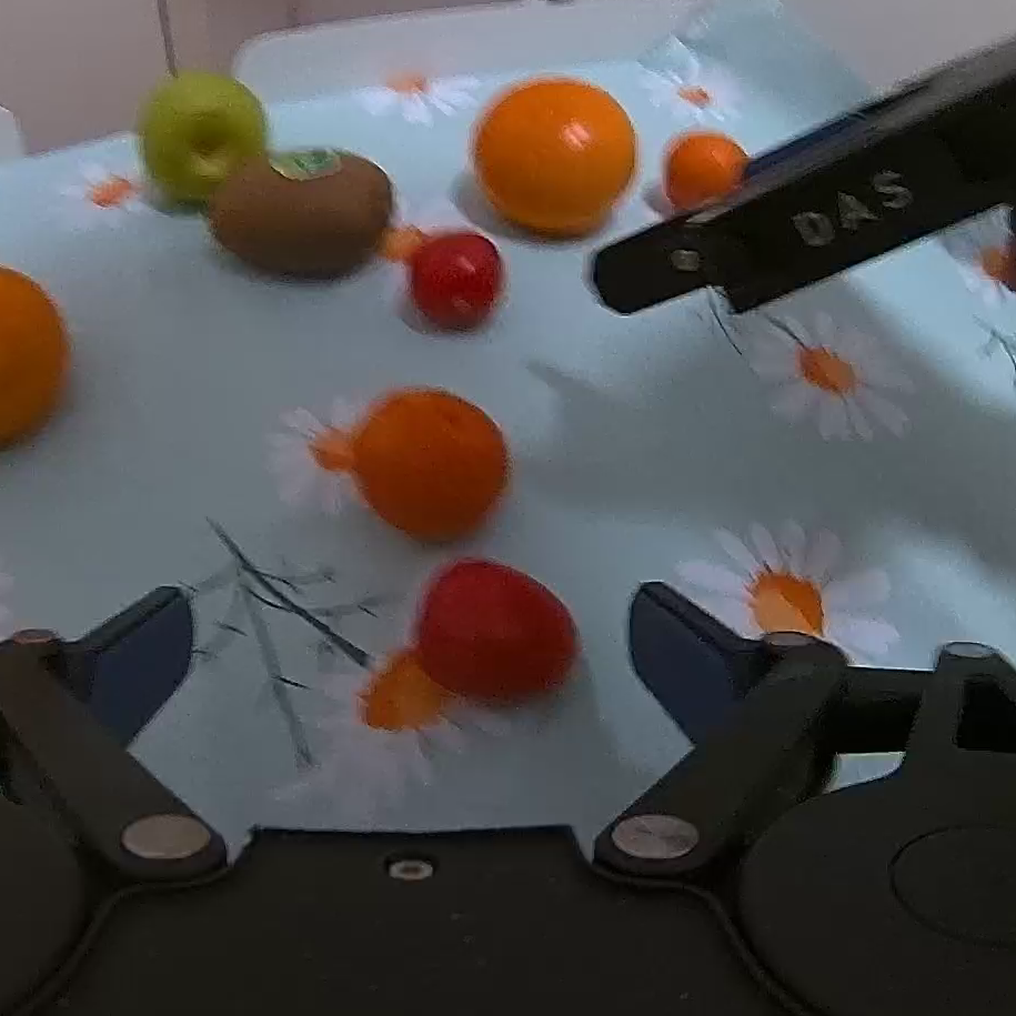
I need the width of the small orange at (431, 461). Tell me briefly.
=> The small orange at (431, 461): about 37 mm.
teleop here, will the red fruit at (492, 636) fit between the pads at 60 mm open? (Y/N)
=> Y.
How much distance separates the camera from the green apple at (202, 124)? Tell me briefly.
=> Depth: 288 mm.
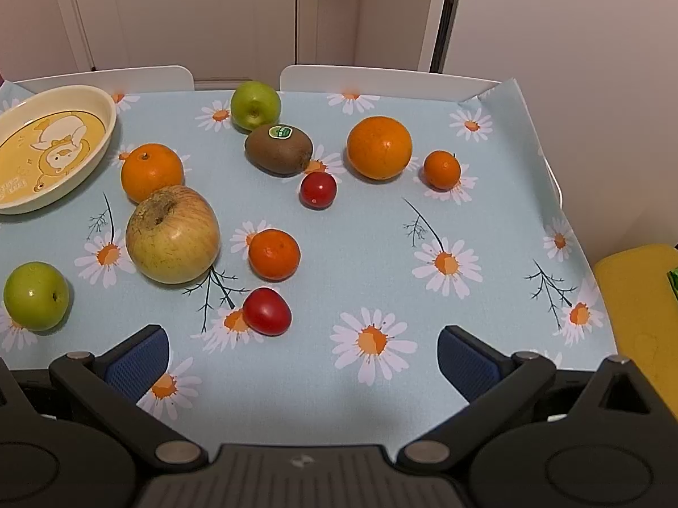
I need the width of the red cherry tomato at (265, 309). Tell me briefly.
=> The red cherry tomato at (265, 309): about 35 mm.
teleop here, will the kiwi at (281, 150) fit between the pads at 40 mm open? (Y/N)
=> N.
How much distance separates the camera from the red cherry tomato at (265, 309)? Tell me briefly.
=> Depth: 289 mm.
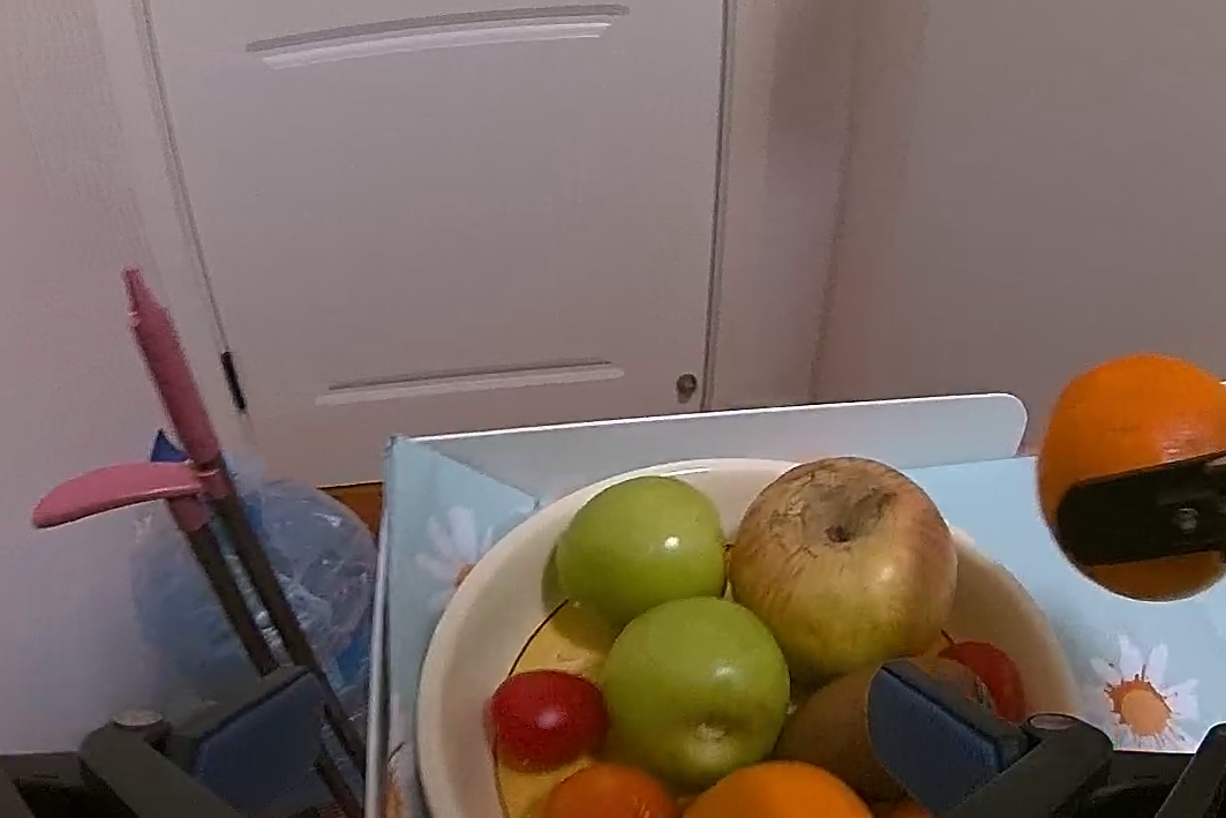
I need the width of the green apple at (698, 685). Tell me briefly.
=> The green apple at (698, 685): about 52 mm.
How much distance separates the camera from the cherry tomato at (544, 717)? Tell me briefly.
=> Depth: 241 mm.
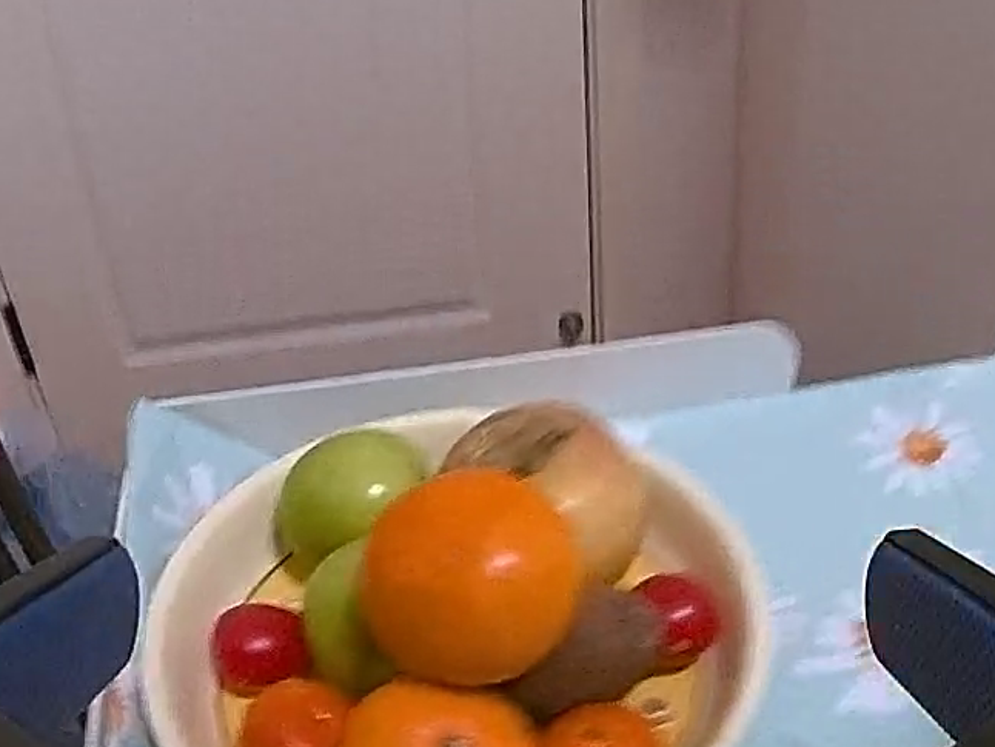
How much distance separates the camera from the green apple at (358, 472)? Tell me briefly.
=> Depth: 384 mm.
